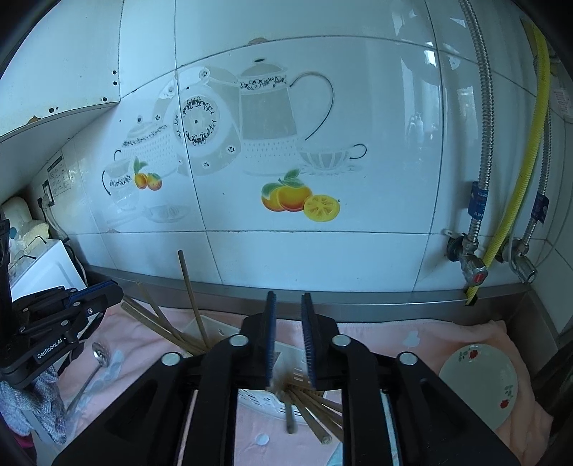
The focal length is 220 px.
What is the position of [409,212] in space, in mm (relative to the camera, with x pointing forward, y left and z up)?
(251, -160, 40)

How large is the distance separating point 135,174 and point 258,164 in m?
0.219

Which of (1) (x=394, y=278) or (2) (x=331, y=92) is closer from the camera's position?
(2) (x=331, y=92)

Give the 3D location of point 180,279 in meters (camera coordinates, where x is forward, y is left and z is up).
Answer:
(0.400, 0.211, -0.070)

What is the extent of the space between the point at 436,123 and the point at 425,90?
0.042 meters

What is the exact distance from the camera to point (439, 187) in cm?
22.4

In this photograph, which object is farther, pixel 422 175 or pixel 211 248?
pixel 211 248

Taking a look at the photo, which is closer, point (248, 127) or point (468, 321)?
point (248, 127)

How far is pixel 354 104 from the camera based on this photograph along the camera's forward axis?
0.199 m

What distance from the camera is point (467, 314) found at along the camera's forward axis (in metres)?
0.285

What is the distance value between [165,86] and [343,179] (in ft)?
0.895

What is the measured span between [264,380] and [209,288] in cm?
33.7

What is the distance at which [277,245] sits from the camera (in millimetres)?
315

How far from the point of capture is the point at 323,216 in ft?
0.914

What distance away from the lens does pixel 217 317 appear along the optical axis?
37.3 cm

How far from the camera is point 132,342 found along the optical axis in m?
0.377

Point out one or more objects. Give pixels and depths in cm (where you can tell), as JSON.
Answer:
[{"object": "metal spoon", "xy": [100, 355]}, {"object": "plate", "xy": [480, 386]}, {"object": "holder", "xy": [263, 403], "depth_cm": 22.6}, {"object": "tiled wall", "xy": [286, 143], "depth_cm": 23.7}, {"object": "towel", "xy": [411, 344], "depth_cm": 32.4}]

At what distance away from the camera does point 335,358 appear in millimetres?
76
